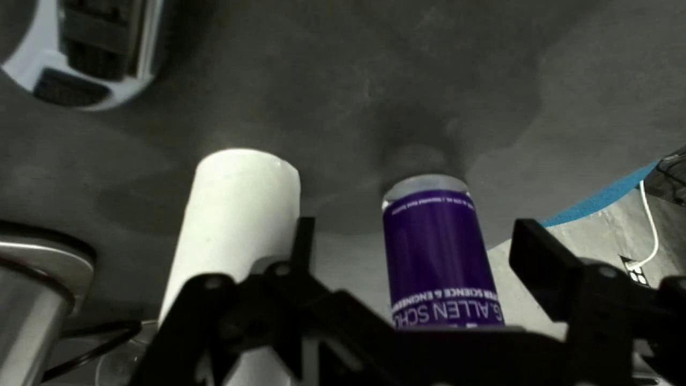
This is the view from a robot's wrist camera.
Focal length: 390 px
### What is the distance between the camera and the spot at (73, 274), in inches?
It's about 10.2 in away.

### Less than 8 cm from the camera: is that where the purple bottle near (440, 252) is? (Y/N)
N.

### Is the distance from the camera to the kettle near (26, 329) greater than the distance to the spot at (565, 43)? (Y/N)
Y.

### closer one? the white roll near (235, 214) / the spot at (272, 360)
It's the spot at (272, 360).

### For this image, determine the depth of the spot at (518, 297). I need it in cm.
I'd say 110.7 cm.

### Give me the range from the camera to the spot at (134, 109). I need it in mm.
Somewhere near 162 mm.

